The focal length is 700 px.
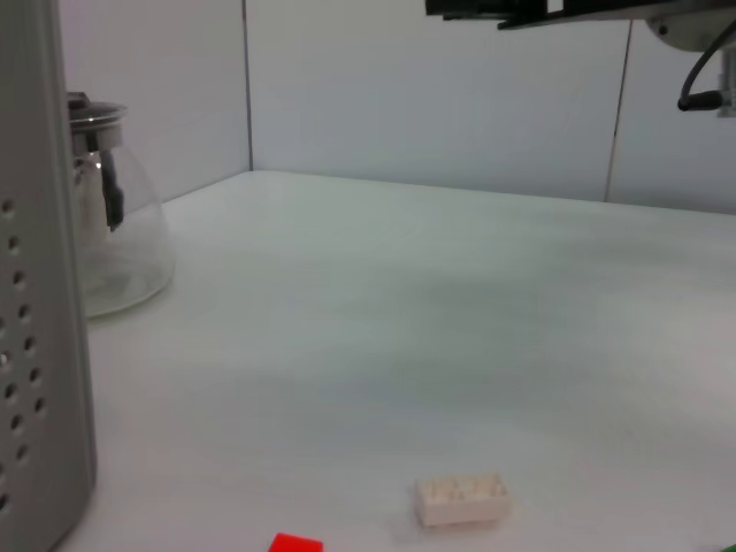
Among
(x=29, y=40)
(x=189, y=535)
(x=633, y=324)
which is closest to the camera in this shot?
(x=29, y=40)

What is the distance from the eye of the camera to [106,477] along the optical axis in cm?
27.6

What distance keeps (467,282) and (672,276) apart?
152 millimetres

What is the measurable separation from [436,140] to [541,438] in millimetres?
492

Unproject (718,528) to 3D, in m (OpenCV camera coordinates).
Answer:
(0.131, 0.091, 0.258)

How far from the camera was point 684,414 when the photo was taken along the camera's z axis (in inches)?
13.07

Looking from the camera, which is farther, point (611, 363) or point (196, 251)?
point (196, 251)

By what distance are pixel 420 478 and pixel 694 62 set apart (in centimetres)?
56.0

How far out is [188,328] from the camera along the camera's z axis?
407mm

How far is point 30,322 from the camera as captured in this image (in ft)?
0.67

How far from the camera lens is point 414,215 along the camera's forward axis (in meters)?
0.65

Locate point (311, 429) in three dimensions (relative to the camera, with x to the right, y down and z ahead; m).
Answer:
(-0.022, 0.066, 0.311)

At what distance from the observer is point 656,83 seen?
0.68 meters

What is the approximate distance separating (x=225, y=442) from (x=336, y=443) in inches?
1.86

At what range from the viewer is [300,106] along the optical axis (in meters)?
0.77

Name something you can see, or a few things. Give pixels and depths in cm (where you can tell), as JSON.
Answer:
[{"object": "cream block", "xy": [461, 503], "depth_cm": 25.0}, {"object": "glass teapot", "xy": [109, 230]}]

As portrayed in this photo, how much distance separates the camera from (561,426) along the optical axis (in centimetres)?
31.9

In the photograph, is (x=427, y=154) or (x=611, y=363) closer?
(x=611, y=363)
